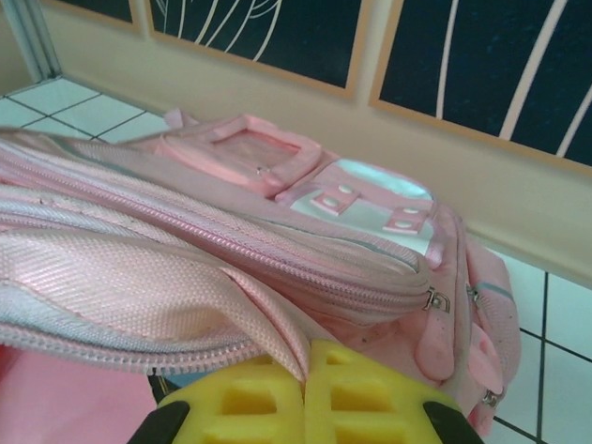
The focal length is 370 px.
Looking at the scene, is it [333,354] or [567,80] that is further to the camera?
[567,80]

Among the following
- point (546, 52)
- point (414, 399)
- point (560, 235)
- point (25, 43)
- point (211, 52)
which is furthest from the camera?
point (25, 43)

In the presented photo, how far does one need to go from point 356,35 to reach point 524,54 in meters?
0.168

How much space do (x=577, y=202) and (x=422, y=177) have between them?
6.44 inches

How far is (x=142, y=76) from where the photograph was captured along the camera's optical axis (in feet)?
1.990

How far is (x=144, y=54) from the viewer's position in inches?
22.70

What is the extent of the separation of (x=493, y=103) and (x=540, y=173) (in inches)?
3.63

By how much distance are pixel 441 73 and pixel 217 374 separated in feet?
1.324

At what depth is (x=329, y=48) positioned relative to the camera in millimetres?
431

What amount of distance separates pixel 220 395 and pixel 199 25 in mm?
536

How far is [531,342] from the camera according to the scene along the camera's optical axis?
13.53 inches

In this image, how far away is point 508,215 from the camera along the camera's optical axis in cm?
43.7

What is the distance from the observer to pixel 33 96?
0.597 meters

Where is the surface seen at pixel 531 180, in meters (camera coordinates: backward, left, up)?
(-0.403, -0.259, 0.045)

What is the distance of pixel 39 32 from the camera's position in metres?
0.653

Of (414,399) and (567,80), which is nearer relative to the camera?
(414,399)

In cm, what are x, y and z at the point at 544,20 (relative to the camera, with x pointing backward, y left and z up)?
(-32.4, -21.8, 17.7)

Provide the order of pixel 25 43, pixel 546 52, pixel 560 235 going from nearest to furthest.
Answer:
pixel 546 52 → pixel 560 235 → pixel 25 43

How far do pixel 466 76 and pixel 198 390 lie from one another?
408 millimetres

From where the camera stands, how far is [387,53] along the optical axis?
0.403m

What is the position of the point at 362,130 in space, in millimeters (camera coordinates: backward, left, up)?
(-470, -84, 115)

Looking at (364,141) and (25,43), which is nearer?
(364,141)

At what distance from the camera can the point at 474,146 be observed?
41.4cm
